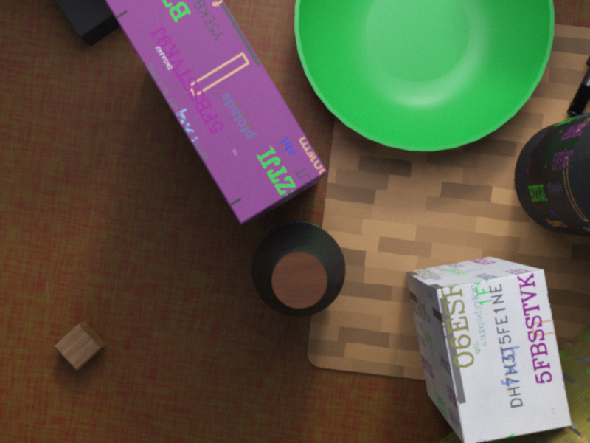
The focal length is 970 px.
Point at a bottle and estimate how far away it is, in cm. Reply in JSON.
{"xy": [298, 269], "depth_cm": 52.6}
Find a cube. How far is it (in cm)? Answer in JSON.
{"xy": [80, 345], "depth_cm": 73.6}
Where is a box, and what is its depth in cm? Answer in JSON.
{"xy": [489, 348], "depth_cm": 59.3}
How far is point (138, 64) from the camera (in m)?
0.758
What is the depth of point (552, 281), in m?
0.758
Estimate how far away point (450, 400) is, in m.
0.622
